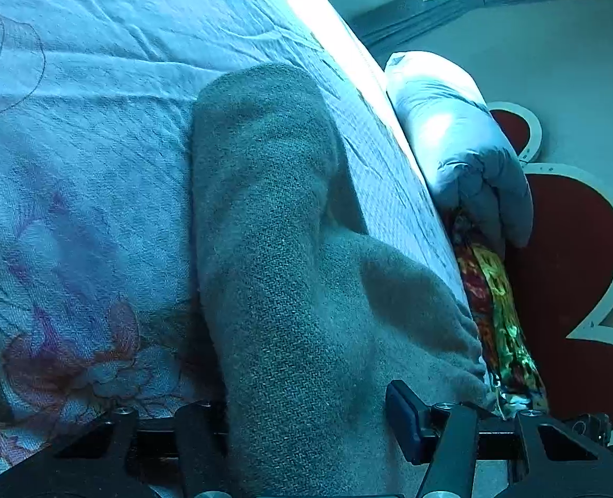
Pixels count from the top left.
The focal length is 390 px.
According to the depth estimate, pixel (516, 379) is 32 inches from the camera.
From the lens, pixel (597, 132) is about 51 inches away.
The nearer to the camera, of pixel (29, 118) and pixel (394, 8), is pixel (29, 118).
